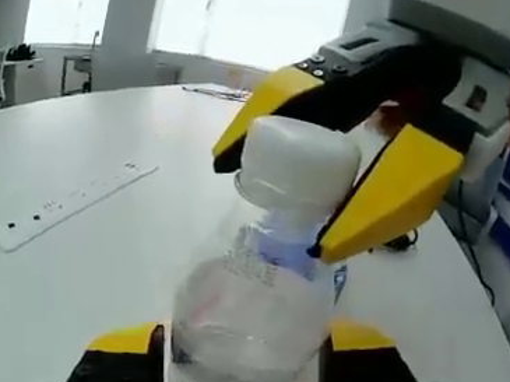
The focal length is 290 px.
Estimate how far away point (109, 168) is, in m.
0.431
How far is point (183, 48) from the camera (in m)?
2.518
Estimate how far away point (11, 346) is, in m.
0.142
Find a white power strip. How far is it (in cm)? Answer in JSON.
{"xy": [20, 230], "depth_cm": 25.1}
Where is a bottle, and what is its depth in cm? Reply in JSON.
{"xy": [253, 304], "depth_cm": 7.8}
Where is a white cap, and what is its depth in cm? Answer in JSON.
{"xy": [299, 164], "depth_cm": 7.0}
